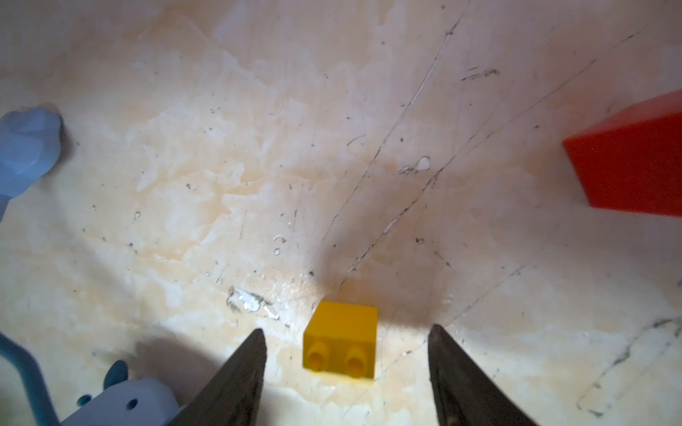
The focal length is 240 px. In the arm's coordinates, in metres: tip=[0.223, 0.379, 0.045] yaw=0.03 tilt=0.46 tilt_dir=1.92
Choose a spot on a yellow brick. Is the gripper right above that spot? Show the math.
Yellow brick: pixel (339, 336)
Where the gripper would land: (347, 337)
Offset right in the image ≈ -0.003 m
Offset up in the image ≈ 0.000 m
Image right, in the arm's axes = (cos(yaw), sin(yaw)) = (cos(0.03), sin(0.03)) = (1.000, 0.030)
Image up, in the arm's axes = (-sin(yaw), cos(yaw)) = (-0.030, 1.000)
Move = offset right × image right + offset up × image up = -0.003 × (1.000, 0.030) + 0.000 × (-0.030, 1.000) = (-0.003, 0.000) m
New position = tip + move = (0.223, 0.379) + (-0.003, 0.000) = (0.220, 0.379) m
Distance to move = √((-0.003)² + 0.000²) = 0.003 m
Lined up (within 0.02 m)? 0.003 < 0.02, so yes
